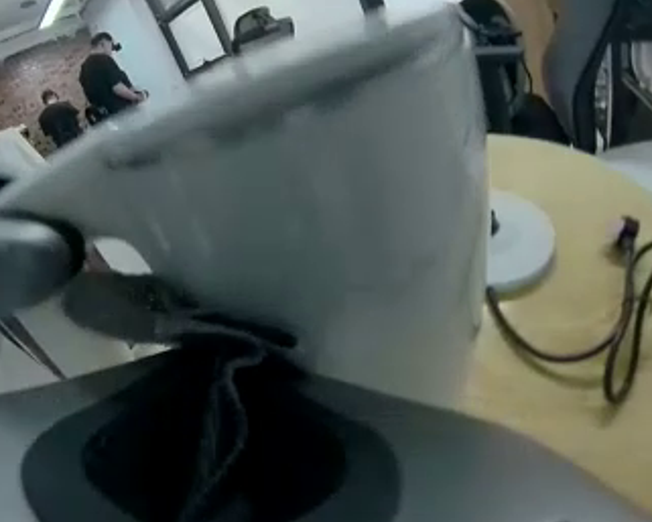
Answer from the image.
Next: the point at (285, 25) or the point at (167, 13), which is closer to the camera?
=> the point at (285, 25)
Between the point at (165, 15) and the point at (240, 340), which is at greater depth?
=> the point at (165, 15)
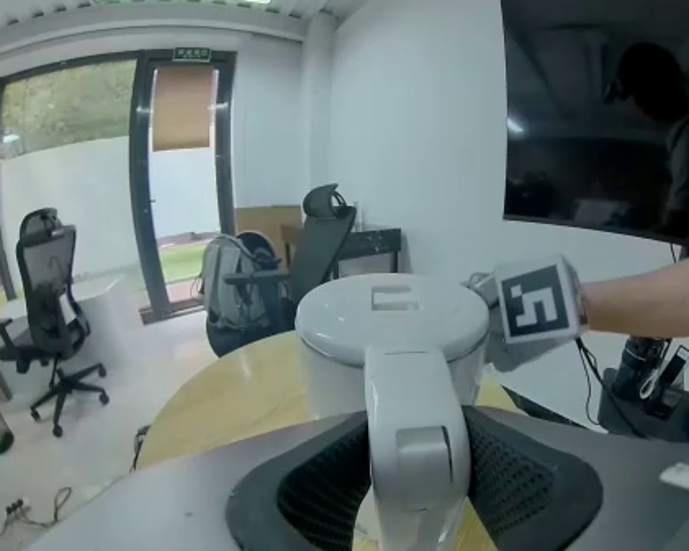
Next: the point at (210, 226) or the point at (251, 275), which is closer to the camera?
=> the point at (251, 275)
Between the point at (364, 221) and the point at (465, 69), which is at greater depth?
=> the point at (364, 221)
